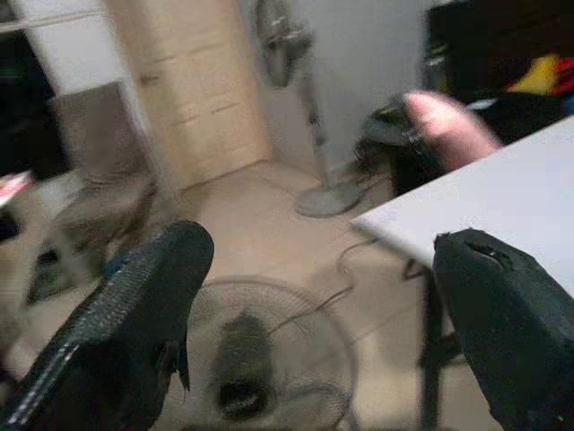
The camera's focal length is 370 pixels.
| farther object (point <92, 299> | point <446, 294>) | point <446, 294> |
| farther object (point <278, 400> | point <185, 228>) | point <278, 400> |
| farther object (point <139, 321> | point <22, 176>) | point <22, 176> |
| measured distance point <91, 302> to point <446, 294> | 0.081 meters |
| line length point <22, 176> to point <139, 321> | 1.101 meters |
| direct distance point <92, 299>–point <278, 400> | 0.704 meters |
